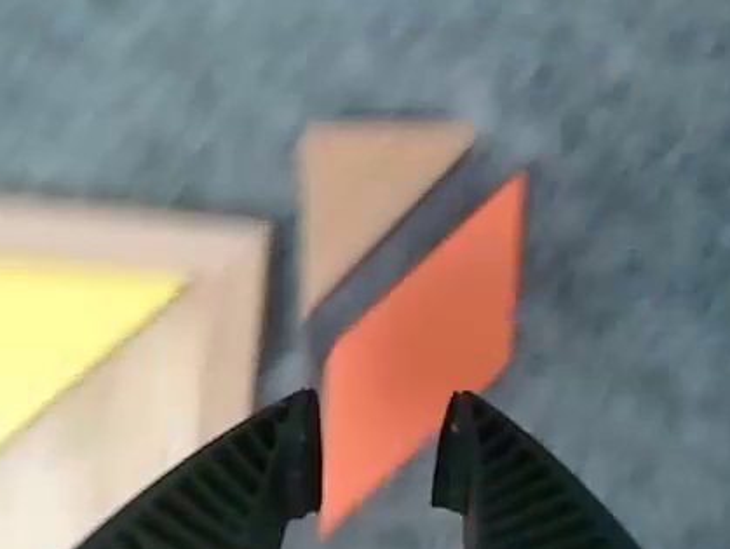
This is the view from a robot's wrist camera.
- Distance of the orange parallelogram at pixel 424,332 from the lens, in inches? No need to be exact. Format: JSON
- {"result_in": 6}
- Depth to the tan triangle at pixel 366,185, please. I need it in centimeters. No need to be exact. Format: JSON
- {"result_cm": 15}
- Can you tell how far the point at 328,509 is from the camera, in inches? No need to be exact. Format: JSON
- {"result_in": 6}
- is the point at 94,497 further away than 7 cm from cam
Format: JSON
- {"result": true}
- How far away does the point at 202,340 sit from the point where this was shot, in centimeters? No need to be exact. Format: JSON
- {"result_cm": 16}
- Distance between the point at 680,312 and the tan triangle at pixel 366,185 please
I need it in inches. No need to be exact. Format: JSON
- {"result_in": 3}
